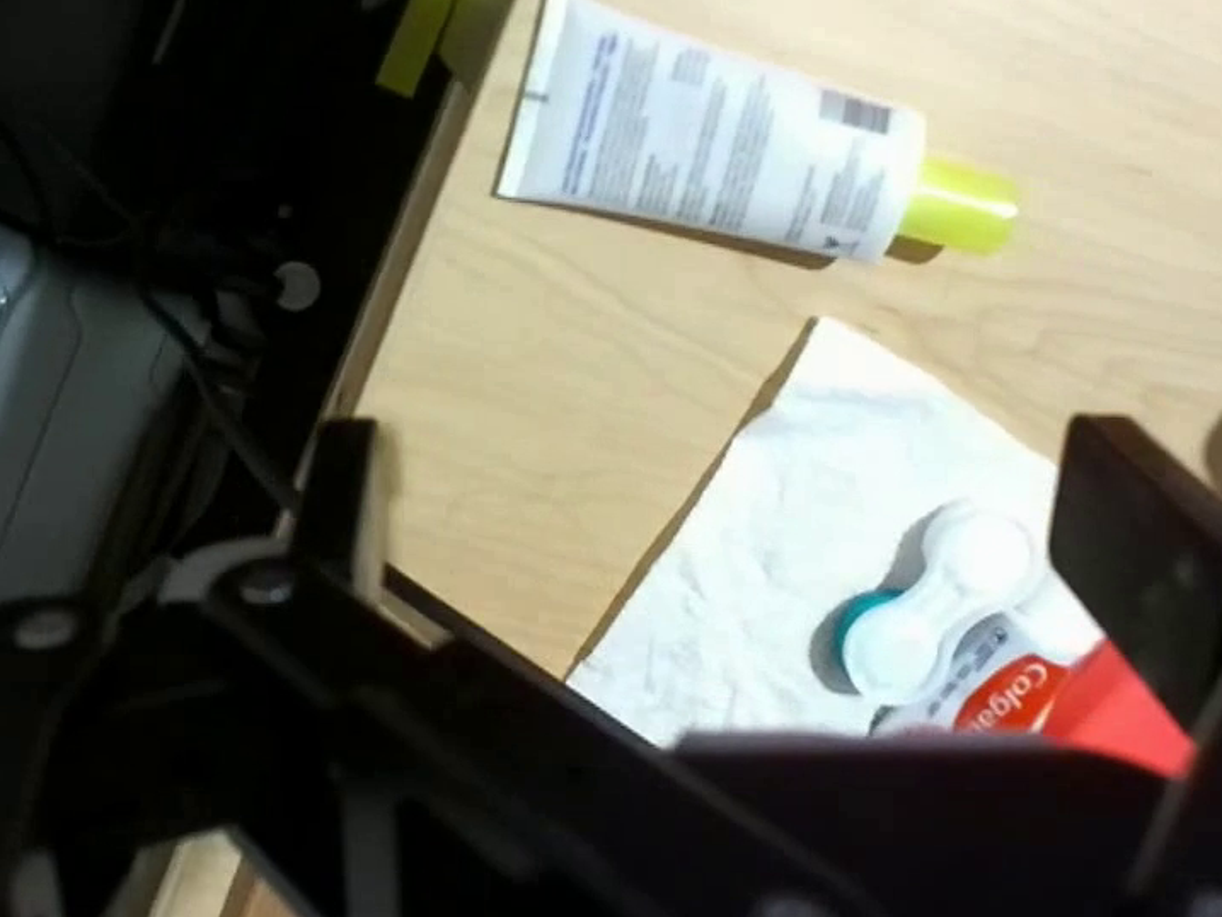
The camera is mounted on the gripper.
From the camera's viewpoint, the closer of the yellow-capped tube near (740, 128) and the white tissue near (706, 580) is the yellow-capped tube.
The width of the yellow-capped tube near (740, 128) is 1.7 inches.
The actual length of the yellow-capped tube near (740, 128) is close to 5.0 inches.
